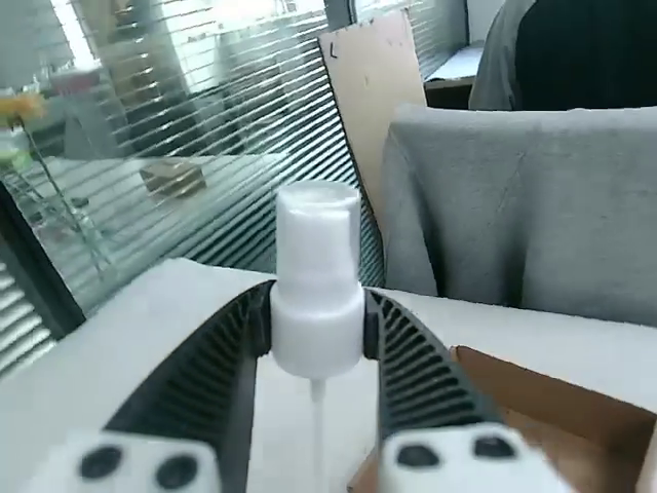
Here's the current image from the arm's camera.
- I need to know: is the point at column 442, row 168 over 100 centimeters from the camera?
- no
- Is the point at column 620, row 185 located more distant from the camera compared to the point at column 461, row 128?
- no
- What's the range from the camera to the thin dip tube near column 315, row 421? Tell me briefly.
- Roughly 46.3 centimeters from the viewpoint.
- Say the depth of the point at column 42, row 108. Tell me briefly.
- I'd say 67.5 centimeters.
